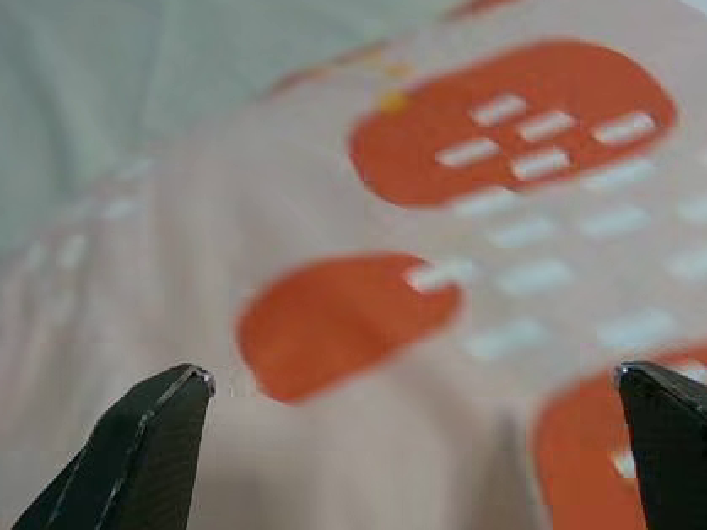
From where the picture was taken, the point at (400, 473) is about 147 mm away.
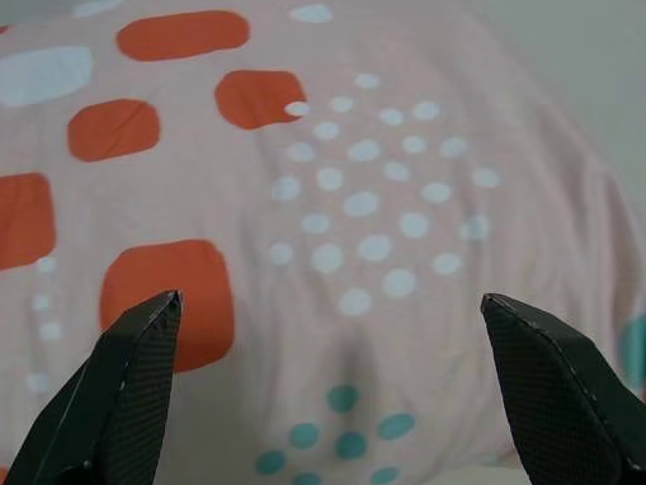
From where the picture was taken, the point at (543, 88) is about 279 mm away.
